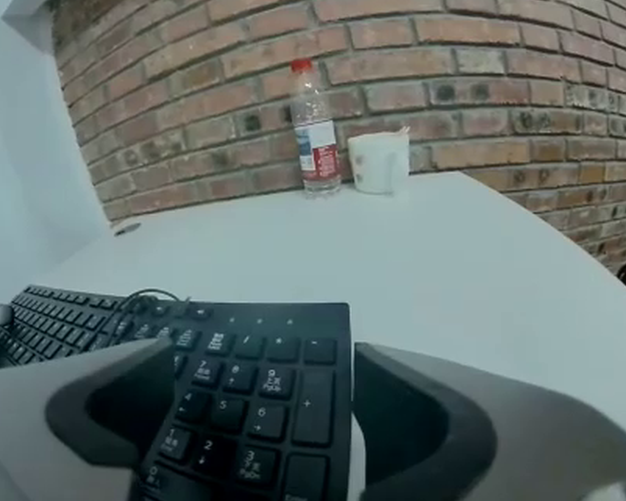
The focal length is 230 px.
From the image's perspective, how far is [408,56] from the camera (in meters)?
0.338

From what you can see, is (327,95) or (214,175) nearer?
(327,95)

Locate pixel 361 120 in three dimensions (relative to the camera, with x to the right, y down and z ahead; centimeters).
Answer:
(9.4, -23.0, 39.8)

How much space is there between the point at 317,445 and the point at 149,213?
0.618 meters

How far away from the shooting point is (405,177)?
0.368m

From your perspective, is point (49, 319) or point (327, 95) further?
point (327, 95)

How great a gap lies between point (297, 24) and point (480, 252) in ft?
1.442

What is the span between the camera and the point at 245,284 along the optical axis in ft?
0.719

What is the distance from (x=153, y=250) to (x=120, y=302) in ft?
0.584

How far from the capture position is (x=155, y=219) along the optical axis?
0.456m

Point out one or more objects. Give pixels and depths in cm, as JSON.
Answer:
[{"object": "keyboard", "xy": [247, 417], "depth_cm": 9.2}]

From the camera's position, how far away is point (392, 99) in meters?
0.376

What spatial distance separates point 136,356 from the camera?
0.059m

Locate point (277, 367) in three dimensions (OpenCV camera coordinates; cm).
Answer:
(-1.6, 6.0, 11.4)

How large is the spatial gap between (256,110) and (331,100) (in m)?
0.139

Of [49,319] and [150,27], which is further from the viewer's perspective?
[150,27]

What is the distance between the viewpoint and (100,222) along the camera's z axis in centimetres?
50.4

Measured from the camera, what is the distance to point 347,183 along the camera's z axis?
0.446 metres
